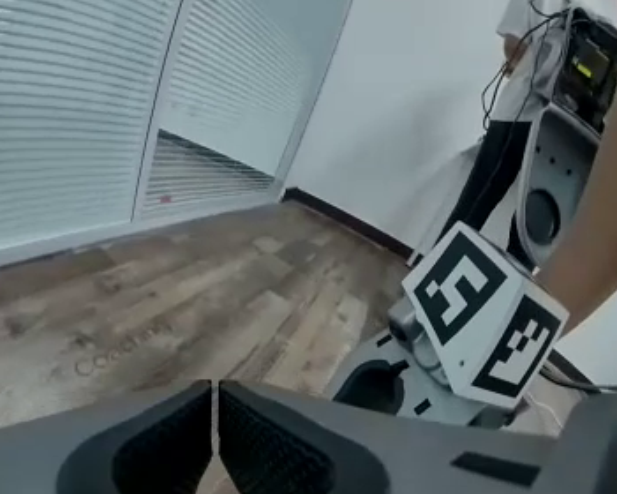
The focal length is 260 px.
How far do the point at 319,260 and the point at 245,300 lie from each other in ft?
1.714

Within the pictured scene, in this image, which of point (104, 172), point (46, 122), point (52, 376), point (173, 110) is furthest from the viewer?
point (173, 110)

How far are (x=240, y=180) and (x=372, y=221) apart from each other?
963mm

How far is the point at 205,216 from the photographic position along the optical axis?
40.20 inches

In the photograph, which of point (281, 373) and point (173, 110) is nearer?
point (281, 373)

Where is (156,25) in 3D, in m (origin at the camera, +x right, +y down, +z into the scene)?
(-0.316, -0.545, 0.456)

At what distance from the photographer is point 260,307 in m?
0.674

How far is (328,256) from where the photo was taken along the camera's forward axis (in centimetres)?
122.1

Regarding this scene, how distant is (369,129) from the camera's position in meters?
1.655

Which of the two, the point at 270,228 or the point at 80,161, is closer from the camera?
the point at 80,161

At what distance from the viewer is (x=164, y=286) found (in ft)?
1.830

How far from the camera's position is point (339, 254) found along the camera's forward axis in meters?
1.306

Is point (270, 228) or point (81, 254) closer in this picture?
point (81, 254)

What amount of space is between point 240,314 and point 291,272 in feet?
1.117

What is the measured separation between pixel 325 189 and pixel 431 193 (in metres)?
0.660

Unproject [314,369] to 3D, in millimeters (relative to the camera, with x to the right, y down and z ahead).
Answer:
(24, 271, 578)

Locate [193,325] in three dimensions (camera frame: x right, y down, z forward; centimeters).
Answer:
(-23.4, 16.8, 50.6)

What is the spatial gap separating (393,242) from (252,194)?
0.970 meters

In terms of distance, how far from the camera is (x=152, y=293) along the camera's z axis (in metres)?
0.519

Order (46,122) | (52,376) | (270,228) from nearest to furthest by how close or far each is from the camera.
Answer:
(52,376) < (46,122) < (270,228)

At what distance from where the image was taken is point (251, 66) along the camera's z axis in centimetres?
86.1

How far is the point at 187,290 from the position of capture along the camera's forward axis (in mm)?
590

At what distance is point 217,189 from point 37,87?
77.4 cm
